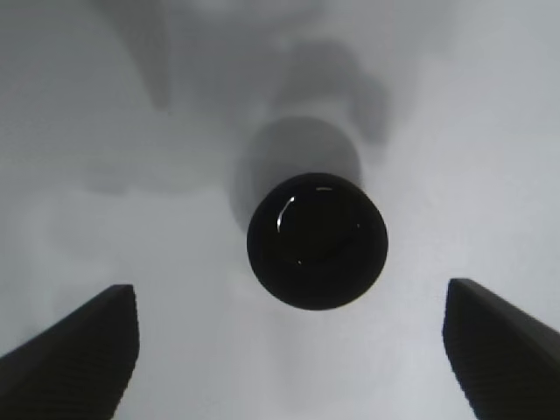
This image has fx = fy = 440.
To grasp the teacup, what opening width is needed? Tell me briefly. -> I'd say 5.2 cm.
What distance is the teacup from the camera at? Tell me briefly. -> About 17.4 cm from the camera.
